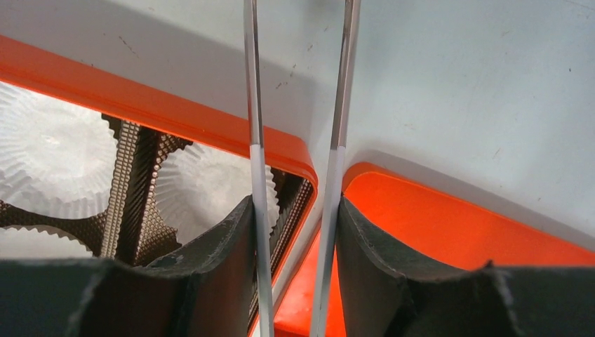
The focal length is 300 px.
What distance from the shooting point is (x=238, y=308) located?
85mm

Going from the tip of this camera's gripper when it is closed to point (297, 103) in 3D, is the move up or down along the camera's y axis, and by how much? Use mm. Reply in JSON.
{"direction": "up", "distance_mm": 62}

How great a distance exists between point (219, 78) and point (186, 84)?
0.02 meters

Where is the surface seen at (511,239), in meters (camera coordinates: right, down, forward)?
(0.197, 0.065, 0.278)

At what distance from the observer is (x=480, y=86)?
0.707ft

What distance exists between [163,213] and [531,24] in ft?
0.91

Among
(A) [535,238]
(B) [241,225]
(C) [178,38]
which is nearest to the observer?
(B) [241,225]

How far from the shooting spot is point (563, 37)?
0.679ft

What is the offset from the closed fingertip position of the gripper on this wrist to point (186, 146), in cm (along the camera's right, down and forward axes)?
(-7.0, -3.1, 4.3)

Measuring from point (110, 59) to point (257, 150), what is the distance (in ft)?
0.41

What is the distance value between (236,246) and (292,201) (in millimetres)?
109

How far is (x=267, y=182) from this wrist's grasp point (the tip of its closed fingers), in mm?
58

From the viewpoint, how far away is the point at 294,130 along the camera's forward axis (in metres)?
0.22

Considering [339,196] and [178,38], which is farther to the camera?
[178,38]

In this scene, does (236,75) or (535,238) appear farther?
(535,238)

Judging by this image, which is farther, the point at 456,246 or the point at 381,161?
the point at 456,246

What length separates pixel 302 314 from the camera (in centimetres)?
29.0

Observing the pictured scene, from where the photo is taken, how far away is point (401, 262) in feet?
0.24

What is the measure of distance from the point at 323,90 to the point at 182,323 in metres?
0.18

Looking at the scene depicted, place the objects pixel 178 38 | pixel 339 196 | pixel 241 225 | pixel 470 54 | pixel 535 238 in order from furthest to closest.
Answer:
1. pixel 535 238
2. pixel 470 54
3. pixel 178 38
4. pixel 339 196
5. pixel 241 225

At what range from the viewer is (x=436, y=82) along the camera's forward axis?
21.1 centimetres

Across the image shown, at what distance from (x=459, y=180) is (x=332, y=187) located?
0.530 ft

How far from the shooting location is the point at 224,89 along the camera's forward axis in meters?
0.20

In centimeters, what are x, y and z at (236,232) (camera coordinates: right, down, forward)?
(-2.0, 2.0, 9.8)

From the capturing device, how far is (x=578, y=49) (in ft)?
0.69

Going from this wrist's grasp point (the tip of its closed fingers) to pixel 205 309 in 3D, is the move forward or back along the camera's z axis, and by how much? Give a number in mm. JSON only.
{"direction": "back", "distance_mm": 92}

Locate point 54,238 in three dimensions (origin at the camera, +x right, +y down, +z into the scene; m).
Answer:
(-0.171, 0.049, 0.208)
